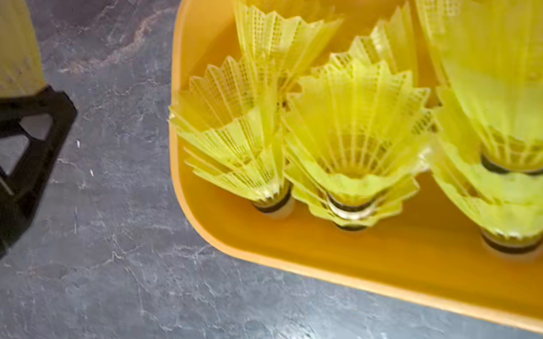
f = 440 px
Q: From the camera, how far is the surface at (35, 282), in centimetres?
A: I'd say 42.7 cm.
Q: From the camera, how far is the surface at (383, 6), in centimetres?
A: I'd say 26.9 cm.
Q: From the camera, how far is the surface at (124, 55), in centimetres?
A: I'd say 35.2 cm.
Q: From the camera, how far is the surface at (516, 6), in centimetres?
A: I'd say 20.1 cm.
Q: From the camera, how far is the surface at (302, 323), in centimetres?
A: I'd say 31.7 cm.
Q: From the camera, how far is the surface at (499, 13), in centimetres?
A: I'd say 20.2 cm.
